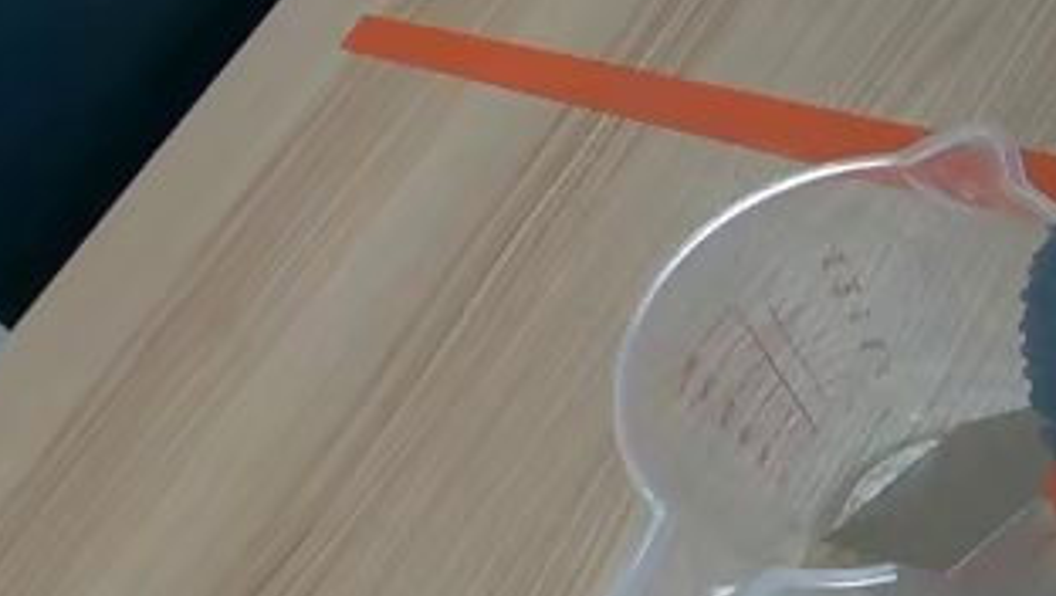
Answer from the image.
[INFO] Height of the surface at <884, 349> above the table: 3.1 centimeters
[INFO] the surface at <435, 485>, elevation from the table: 0.0 centimeters
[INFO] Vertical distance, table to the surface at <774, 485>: 2.0 centimeters
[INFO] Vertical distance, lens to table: 30.1 centimeters
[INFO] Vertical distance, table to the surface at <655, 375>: 7.6 centimeters
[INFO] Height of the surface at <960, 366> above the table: 1.6 centimeters
